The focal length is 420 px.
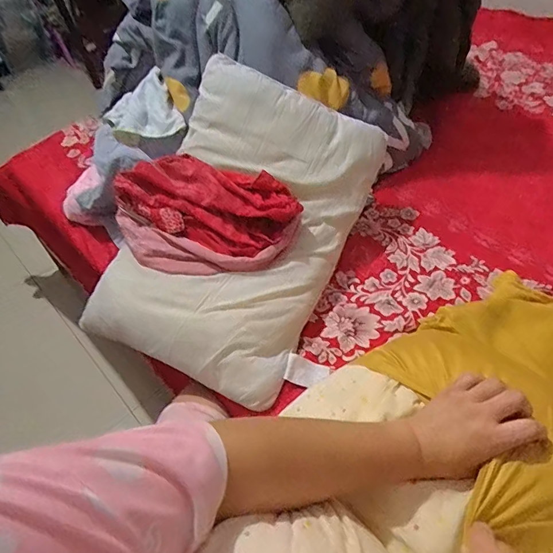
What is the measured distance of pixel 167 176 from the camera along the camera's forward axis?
2.700 feet

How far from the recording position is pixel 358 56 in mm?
949

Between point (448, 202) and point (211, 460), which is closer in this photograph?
point (211, 460)

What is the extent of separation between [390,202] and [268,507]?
30.86 inches

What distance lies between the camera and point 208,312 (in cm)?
71.7

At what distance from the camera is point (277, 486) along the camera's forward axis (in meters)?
0.364

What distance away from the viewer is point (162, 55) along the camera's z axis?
934 mm

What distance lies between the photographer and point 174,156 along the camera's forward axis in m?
0.832

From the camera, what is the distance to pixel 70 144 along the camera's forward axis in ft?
4.497

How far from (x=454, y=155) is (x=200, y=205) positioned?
0.712 metres

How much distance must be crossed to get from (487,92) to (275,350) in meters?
1.090

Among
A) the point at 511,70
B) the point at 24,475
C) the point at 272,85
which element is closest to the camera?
the point at 24,475

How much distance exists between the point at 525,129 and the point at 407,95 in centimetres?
35.8

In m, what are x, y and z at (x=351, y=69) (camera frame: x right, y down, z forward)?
(0.167, -0.460, 0.929)

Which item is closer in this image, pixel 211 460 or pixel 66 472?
pixel 66 472

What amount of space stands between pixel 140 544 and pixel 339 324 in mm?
581

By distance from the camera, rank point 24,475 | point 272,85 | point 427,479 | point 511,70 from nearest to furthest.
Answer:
point 24,475 < point 427,479 < point 272,85 < point 511,70

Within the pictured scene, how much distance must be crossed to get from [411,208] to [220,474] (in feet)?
2.660

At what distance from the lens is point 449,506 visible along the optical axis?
0.423 meters

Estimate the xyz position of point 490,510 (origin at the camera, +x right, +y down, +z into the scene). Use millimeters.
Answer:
(199, 218, 390)

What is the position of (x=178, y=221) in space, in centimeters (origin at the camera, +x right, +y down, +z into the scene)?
(-18.7, -10.5, 79.8)

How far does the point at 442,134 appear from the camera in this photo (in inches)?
45.81

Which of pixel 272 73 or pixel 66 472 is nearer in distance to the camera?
pixel 66 472
